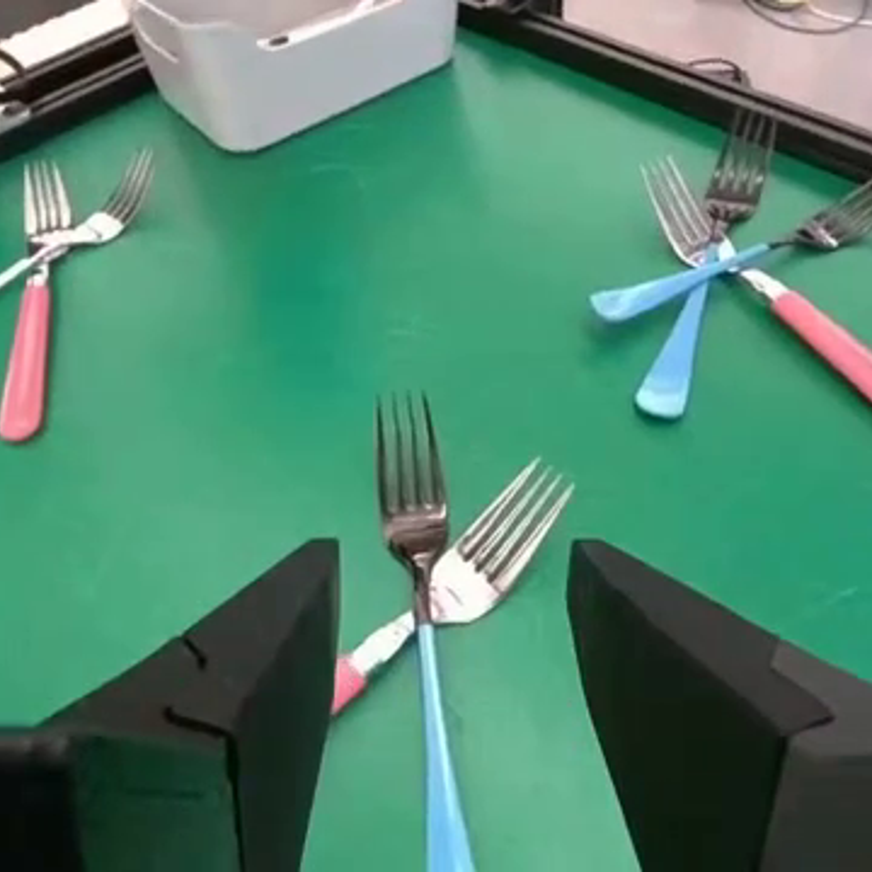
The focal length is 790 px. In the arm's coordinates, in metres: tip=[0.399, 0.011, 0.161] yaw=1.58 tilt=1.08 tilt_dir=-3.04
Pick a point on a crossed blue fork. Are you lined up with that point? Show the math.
Crossed blue fork: at (425, 635)
Going straight down, the gripper lands at: (509, 859)
Error right in the image ≈ -0.022 m
Error up in the image ≈ 0.071 m
Image right, in the arm's axes = (cos(yaw), sin(yaw)) = (cos(1.58), sin(1.58)) = (-0.009, 1.000)
Image up, in the arm's axes = (-sin(yaw), cos(yaw)) = (-1.000, -0.009)
Move = error right × image right + error up × image up = -0.022 × (-0.009, 1.000) + 0.071 × (-1.000, -0.009) = (-0.071, -0.023) m
Target = tip + move = (0.399, 0.011) + (-0.071, -0.023) = (0.328, -0.012) m
Distance to move = √((-0.071)² + (-0.023)²) = 0.075 m
Lined up (within 0.02 m)? 0.075 ≥ 0.02, so no
